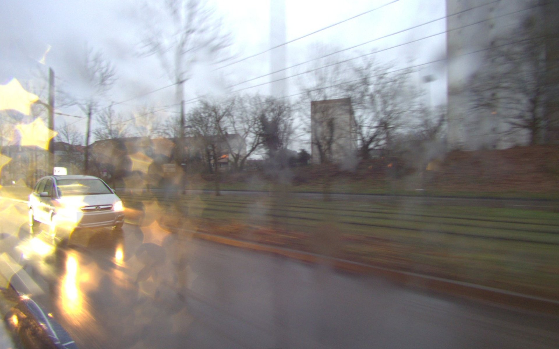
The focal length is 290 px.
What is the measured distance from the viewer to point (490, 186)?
783 inches

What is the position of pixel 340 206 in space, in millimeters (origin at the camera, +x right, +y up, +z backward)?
(3258, -1585, -14485)

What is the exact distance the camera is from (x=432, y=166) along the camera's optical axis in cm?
2474

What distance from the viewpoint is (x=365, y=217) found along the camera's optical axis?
974cm

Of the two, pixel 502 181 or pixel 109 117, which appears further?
pixel 109 117

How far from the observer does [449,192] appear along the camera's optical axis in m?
20.3

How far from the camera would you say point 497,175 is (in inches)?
813

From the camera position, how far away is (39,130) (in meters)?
21.6

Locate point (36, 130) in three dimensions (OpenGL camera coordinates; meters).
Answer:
(-17.69, 3.12, -21.55)

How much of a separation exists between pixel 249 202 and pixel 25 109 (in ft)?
61.5

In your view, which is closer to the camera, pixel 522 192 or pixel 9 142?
pixel 522 192

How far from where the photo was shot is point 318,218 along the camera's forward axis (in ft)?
31.5

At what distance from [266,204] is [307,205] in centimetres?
254

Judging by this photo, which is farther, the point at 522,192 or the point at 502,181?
the point at 502,181

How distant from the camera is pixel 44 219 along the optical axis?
790cm

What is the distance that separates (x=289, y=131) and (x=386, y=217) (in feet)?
81.8

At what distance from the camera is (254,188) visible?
33770 mm

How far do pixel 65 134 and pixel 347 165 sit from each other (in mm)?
42024

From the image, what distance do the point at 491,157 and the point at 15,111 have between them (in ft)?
122

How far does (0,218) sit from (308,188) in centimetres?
2235

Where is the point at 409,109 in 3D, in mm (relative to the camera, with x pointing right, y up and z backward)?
(10469, 4841, -22629)

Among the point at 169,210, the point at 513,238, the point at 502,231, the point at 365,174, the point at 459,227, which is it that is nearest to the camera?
the point at 513,238

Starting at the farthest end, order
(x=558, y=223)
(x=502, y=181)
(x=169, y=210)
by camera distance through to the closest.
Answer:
(x=502, y=181)
(x=169, y=210)
(x=558, y=223)
